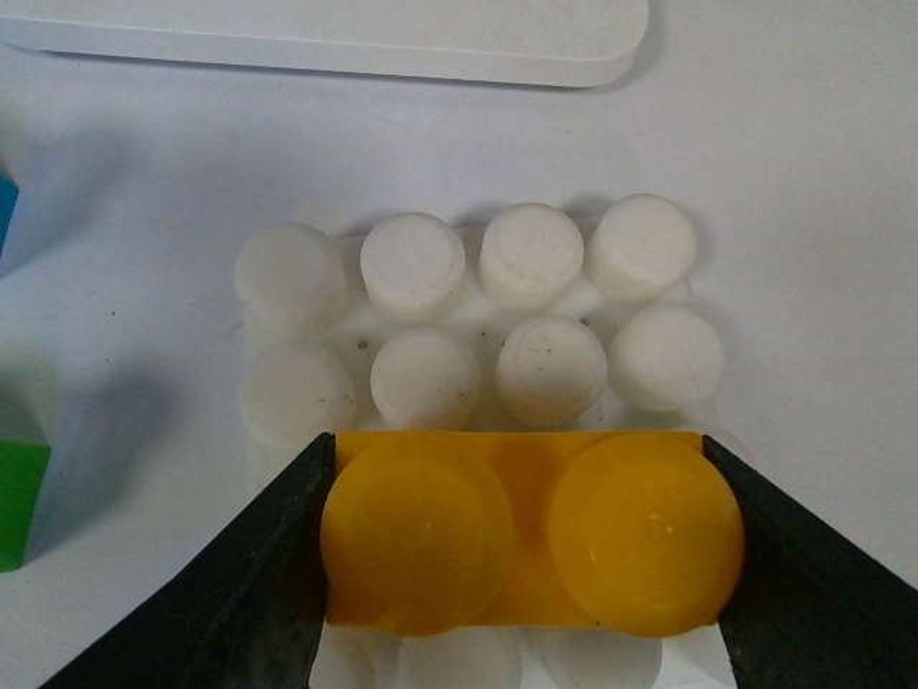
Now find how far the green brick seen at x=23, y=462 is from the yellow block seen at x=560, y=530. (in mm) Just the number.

135

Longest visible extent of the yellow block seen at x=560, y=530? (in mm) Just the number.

56

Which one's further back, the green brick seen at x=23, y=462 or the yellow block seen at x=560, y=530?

green brick

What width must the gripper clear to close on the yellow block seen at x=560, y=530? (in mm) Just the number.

28

